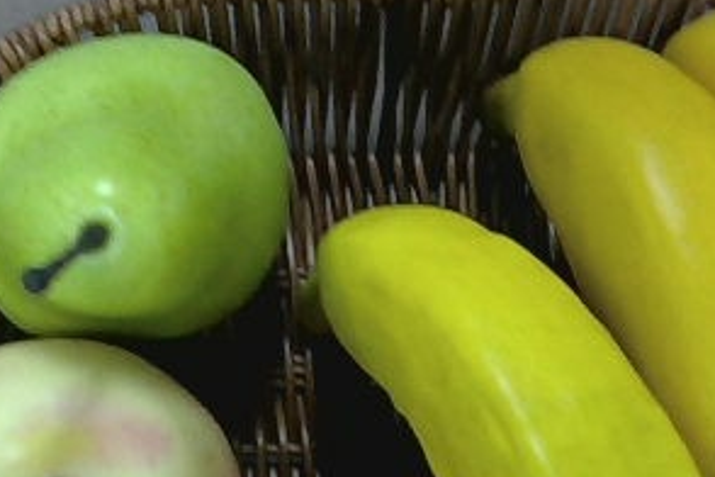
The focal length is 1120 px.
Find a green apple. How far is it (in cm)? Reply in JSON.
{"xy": [117, 178], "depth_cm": 20.5}
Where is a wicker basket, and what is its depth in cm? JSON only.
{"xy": [370, 64], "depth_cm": 28.9}
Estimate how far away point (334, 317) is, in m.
0.23
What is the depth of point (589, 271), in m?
0.21
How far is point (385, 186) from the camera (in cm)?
30.3
